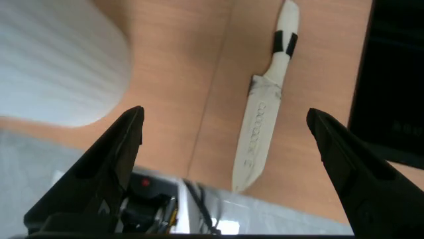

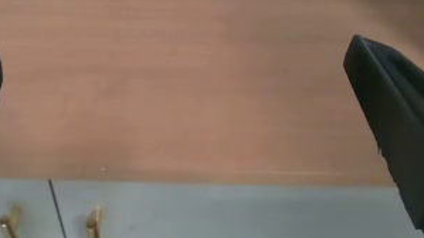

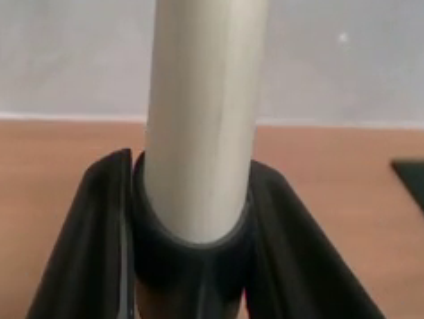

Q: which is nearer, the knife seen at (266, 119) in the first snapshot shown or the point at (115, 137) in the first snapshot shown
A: point at (115, 137) in the first snapshot shown
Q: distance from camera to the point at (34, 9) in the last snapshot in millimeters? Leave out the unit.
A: 605
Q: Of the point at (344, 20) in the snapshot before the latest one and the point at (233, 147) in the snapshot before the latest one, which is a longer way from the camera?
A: point at (344, 20) in the snapshot before the latest one
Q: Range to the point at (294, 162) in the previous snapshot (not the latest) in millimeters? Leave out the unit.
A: 406
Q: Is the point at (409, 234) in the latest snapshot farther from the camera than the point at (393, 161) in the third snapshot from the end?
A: Yep.
